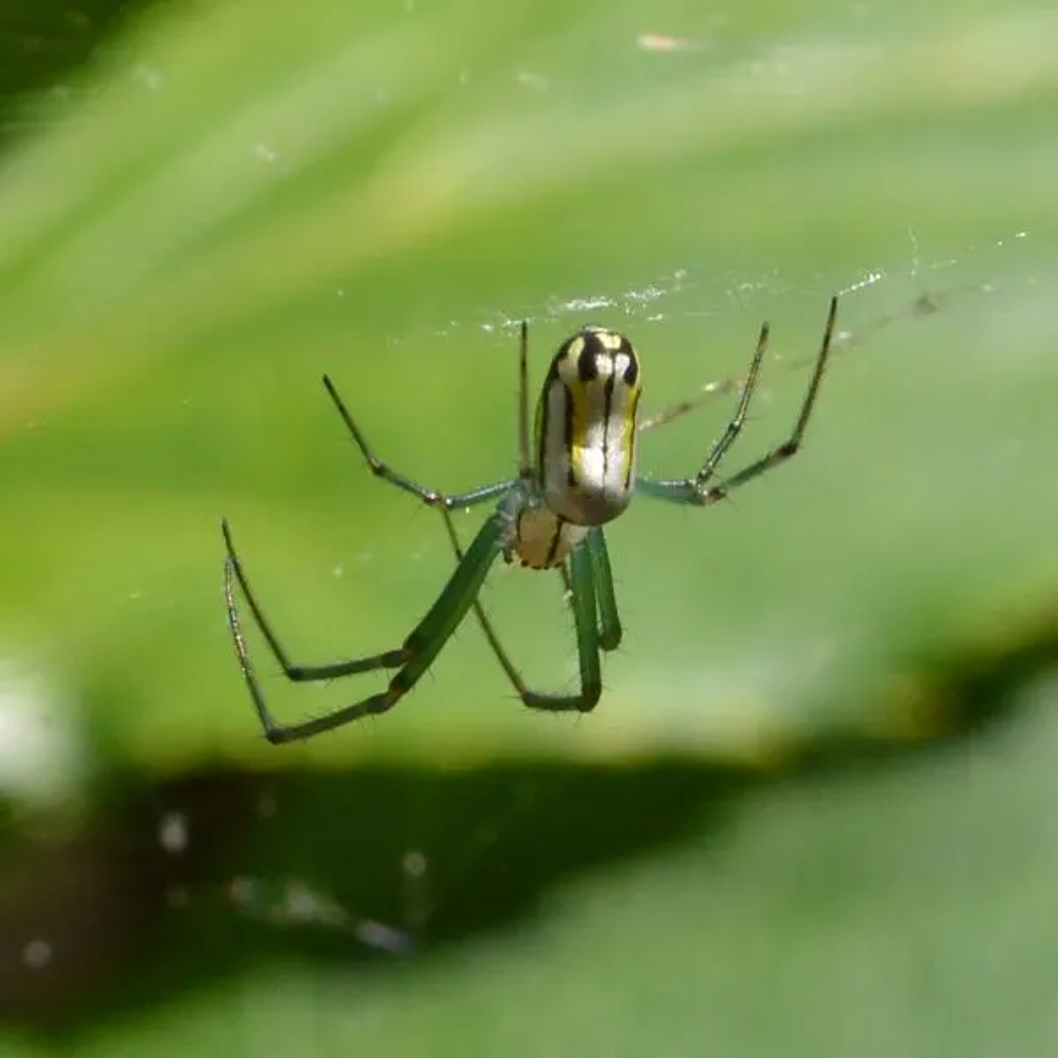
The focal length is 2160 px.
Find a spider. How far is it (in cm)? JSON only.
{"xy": [535, 521], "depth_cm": 5.0}
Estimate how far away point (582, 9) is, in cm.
5.3
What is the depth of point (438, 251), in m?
0.05
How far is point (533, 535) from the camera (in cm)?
5.1
